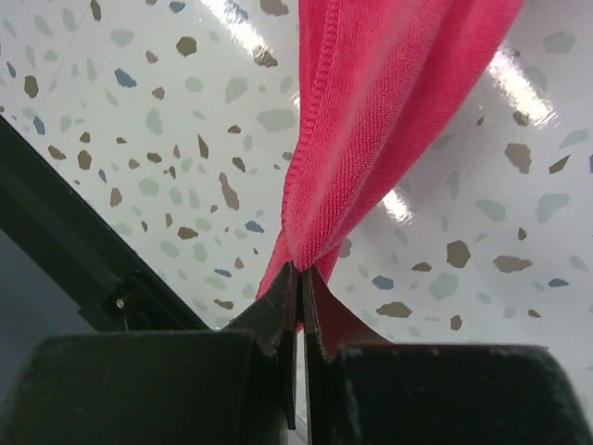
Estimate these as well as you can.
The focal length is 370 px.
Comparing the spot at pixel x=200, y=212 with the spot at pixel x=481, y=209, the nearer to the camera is the spot at pixel x=481, y=209.
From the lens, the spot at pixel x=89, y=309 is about 38.6 centimetres away.
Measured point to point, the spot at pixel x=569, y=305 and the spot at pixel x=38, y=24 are 43.5 centimetres apart.
